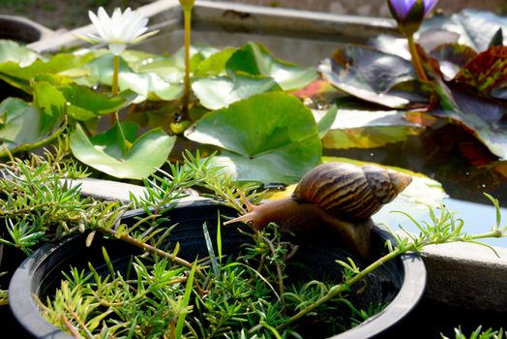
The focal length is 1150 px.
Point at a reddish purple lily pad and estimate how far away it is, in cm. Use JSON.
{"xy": [374, 77], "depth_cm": 171.7}
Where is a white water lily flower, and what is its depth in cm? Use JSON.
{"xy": [118, 29], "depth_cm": 147.3}
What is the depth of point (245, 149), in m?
1.478
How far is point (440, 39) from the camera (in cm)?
177.9
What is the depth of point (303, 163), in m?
1.452
